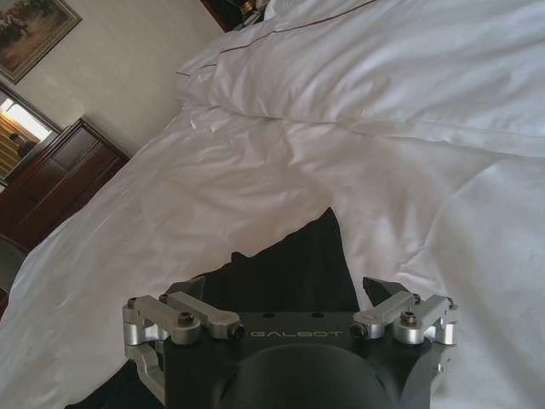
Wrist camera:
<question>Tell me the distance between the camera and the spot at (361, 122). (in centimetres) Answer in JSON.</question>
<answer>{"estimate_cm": 46.0}</answer>
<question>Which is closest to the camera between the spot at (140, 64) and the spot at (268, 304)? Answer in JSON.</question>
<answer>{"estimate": "spot at (268, 304)"}</answer>
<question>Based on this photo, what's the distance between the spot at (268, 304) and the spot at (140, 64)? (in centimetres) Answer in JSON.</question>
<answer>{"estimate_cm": 334.9}</answer>
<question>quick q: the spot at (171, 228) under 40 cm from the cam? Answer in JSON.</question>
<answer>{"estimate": false}</answer>
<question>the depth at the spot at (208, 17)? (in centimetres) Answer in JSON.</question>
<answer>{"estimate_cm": 325.0}</answer>
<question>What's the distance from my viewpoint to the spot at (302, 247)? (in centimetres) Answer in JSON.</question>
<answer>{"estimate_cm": 38.8}</answer>
